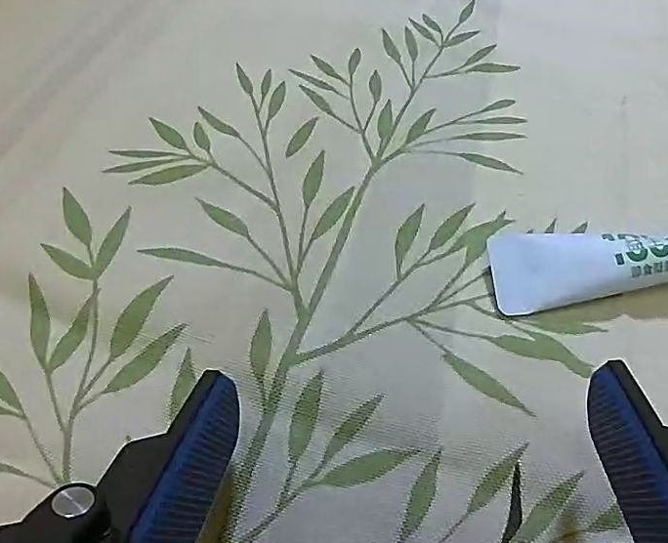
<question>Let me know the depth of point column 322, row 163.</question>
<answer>184 mm</answer>
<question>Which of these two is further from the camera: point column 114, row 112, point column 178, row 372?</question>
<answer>Point column 114, row 112</answer>
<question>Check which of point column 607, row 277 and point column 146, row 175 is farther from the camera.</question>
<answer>Point column 146, row 175</answer>
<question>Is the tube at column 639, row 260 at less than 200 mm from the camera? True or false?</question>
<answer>True</answer>
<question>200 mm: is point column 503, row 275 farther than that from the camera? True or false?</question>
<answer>False</answer>
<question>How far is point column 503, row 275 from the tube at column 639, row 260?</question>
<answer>38 mm</answer>
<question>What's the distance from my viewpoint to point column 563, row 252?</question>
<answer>153 mm</answer>
